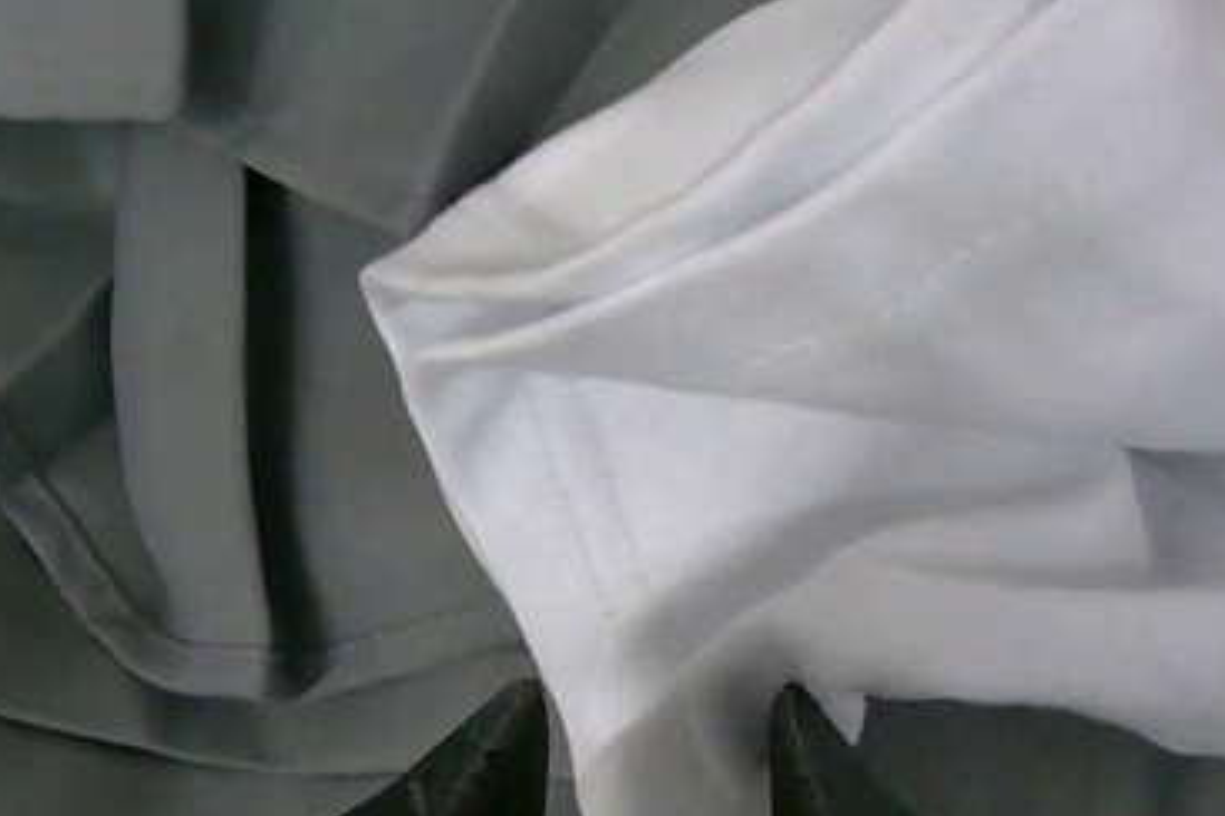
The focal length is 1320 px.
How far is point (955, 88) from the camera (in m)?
0.118
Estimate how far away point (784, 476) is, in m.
0.156
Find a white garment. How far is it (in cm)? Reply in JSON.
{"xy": [992, 339], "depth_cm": 13.1}
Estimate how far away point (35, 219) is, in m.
0.218
